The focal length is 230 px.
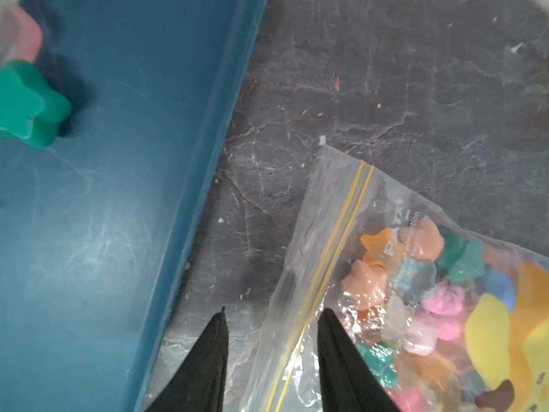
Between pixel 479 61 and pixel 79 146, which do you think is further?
pixel 479 61

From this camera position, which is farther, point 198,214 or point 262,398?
point 262,398

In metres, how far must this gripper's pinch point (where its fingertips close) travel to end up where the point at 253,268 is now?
0.029

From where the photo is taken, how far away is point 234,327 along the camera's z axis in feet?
0.395

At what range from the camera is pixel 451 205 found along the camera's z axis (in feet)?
0.435

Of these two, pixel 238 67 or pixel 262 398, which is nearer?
pixel 238 67

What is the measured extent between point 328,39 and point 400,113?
49 mm

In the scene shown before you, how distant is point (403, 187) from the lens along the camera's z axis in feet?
0.406

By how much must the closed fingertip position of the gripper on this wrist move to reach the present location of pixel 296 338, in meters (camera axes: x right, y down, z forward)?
(0.013, 0.018, 0.030)

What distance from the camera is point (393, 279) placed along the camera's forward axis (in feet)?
0.383

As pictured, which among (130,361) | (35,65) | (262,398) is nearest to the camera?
(35,65)

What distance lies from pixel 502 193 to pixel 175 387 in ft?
0.609

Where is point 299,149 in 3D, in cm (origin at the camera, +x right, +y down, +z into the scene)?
(1.2, -2.5, 10.9)

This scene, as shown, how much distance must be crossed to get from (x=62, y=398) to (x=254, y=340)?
0.294 feet

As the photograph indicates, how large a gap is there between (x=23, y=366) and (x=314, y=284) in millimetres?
134

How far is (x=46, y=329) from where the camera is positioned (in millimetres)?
98

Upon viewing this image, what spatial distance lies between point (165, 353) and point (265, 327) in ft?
0.166

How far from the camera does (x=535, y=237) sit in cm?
15.0

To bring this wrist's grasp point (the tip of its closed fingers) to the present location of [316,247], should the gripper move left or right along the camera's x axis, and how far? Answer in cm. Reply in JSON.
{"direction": "right", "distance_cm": 2.3}

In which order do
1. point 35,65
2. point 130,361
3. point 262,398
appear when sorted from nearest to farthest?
point 35,65
point 130,361
point 262,398

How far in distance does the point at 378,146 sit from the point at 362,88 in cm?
2.7

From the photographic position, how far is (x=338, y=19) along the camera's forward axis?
0.101 meters

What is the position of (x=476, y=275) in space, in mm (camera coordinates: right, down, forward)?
(100, 32, 117)

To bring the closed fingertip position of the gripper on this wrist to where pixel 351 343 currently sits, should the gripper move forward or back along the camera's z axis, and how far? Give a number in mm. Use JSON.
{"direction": "back", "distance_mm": 20}

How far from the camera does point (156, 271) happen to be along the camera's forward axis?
10.3cm

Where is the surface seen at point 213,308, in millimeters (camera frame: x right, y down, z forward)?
(-30, 48, 116)

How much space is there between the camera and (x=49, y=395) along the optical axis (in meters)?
0.105
